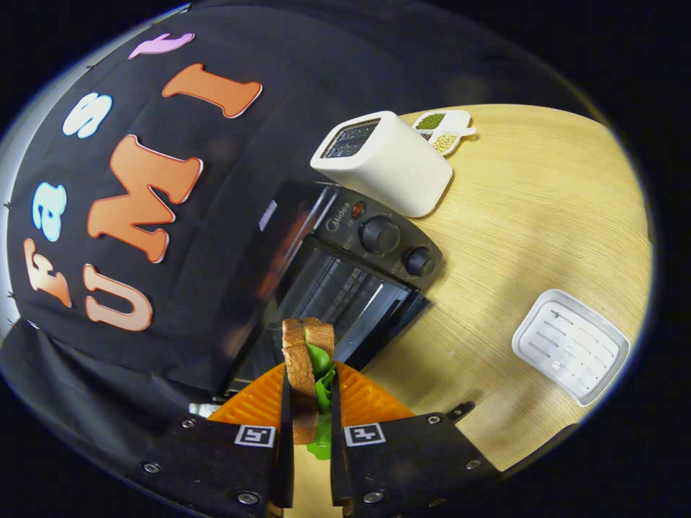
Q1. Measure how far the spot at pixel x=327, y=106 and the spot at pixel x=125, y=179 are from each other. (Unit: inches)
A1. 23.1 inches

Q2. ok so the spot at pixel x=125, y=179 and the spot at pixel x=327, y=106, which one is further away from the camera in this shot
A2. the spot at pixel x=327, y=106

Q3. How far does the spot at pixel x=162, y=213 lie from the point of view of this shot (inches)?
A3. 18.1 inches

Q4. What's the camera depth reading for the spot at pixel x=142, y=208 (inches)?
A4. 16.7 inches

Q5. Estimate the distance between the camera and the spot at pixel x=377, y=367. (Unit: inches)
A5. 11.4 inches

